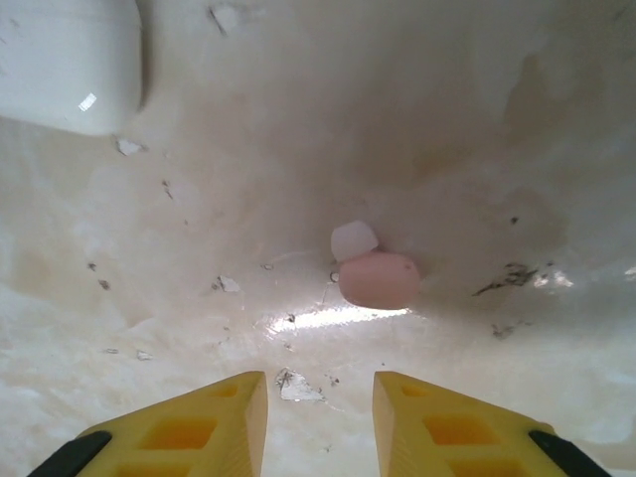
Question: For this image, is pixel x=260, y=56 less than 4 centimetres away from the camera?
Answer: no

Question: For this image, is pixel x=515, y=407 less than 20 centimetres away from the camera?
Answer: yes

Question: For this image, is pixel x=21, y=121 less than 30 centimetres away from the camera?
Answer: yes

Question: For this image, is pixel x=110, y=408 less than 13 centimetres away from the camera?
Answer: no

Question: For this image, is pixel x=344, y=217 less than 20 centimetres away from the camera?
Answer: yes

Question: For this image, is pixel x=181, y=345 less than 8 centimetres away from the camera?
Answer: no

